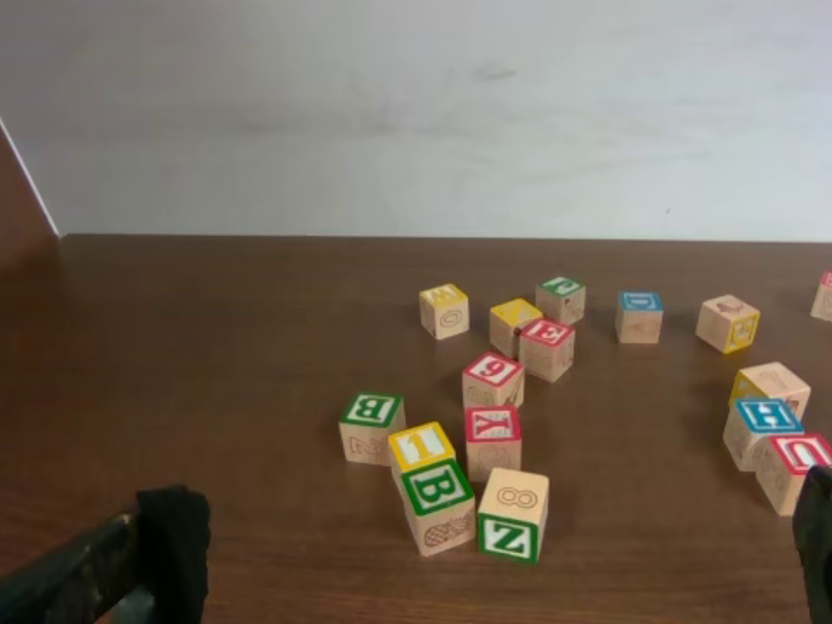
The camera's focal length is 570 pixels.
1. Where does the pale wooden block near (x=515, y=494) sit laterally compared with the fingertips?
1.6 cm to the right
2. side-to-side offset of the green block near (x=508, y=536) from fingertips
1.2 cm to the right
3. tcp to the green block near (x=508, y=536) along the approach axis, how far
about 12.3 cm
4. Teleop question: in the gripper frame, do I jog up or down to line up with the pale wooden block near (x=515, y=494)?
down
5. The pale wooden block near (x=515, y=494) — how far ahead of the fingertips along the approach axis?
about 13.6 cm
